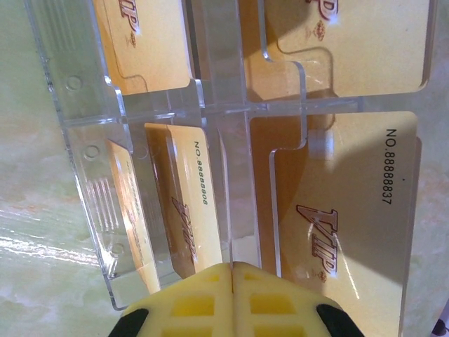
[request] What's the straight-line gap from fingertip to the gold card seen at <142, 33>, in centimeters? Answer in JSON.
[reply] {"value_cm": 9.2}
